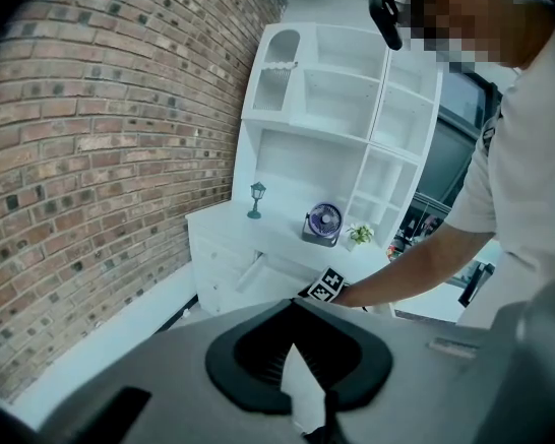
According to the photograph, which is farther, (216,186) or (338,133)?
(216,186)

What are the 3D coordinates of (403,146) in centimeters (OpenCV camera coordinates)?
(75.2, -46.6, 71.0)

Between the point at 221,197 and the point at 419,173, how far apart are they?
1220 mm

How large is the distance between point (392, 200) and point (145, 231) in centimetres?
133.7

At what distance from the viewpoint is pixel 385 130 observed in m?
0.72

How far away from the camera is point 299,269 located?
0.62 meters

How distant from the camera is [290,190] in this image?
112.2 cm

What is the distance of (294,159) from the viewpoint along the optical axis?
3.407 ft

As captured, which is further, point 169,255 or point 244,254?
point 169,255

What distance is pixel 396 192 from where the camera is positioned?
74.6 cm

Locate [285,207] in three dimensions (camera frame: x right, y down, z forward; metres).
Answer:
(0.052, -0.098, 1.038)

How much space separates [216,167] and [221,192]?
0.20 meters

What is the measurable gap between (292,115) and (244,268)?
2.584ft

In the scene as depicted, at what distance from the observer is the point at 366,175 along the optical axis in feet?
3.00

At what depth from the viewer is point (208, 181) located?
0.92 metres

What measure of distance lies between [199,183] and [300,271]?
74.7 centimetres

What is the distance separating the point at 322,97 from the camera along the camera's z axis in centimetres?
78.1

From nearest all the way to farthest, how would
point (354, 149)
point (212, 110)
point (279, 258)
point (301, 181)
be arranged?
point (279, 258) < point (212, 110) < point (354, 149) < point (301, 181)

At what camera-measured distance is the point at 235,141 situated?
3.284 ft

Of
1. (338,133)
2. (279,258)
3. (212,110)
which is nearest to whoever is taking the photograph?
(279,258)

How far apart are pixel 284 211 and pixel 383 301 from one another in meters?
0.76

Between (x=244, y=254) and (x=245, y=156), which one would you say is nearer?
(x=244, y=254)

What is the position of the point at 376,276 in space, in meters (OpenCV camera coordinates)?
(0.226, 0.125, 0.299)
